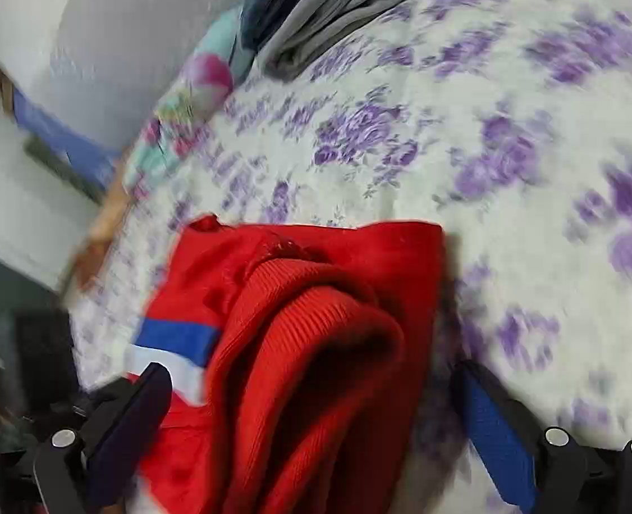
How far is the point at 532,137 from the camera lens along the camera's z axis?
11.9 centimetres

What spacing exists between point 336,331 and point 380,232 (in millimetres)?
59

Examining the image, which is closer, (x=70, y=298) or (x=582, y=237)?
(x=582, y=237)

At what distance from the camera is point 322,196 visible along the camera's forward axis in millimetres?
214

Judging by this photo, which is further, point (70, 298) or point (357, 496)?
point (70, 298)

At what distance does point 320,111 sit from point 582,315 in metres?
0.252

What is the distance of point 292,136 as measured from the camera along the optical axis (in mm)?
295

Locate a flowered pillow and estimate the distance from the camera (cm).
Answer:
(197,81), 57.9 cm

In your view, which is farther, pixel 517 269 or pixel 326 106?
pixel 326 106

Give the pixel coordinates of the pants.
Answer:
(310, 362)

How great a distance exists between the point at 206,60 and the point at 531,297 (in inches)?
28.18

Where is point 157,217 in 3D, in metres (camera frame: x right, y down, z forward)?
(-0.286, -0.073, 0.578)

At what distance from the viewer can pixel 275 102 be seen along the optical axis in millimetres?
409

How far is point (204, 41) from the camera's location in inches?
26.19

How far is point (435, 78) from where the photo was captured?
0.188 m

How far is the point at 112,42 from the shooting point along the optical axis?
31.01 inches

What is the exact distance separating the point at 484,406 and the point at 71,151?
1.986m

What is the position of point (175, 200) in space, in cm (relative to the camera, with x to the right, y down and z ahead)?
(-22.0, -9.0, 50.8)

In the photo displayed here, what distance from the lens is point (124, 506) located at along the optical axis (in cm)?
22.0
